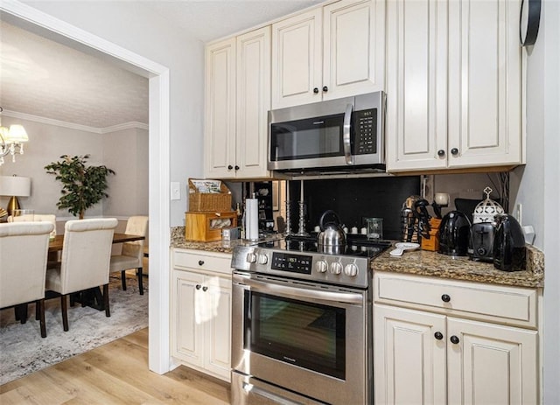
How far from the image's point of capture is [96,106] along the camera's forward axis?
4516 millimetres

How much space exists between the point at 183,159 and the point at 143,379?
5.05 ft

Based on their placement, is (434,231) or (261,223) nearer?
(434,231)

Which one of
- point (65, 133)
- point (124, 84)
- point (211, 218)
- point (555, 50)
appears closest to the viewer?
point (555, 50)

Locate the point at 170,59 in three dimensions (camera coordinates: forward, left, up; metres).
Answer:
(2.26, 0.78, 1.01)

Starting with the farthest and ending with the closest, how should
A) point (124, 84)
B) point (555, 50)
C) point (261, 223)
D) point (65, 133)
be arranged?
1. point (65, 133)
2. point (124, 84)
3. point (261, 223)
4. point (555, 50)

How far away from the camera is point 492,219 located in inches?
62.1

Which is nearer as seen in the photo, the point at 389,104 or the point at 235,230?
the point at 389,104

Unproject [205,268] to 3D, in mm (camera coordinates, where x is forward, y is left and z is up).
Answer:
(2064, 485, -431)

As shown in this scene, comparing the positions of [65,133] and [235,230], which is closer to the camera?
[235,230]

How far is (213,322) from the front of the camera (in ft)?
6.62

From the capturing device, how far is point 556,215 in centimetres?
114

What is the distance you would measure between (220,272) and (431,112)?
5.00ft

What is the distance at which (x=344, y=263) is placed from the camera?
5.03ft

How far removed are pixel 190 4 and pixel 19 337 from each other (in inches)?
122

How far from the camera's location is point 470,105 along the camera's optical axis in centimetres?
159

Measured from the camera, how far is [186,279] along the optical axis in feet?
7.06

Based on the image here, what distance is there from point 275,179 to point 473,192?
1333 mm

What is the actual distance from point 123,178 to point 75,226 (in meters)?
2.88

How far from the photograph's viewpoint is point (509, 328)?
126 centimetres

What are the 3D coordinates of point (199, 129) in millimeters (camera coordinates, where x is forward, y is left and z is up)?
(2496, 634, 576)

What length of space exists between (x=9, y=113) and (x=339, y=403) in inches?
229

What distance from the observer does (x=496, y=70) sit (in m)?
1.53
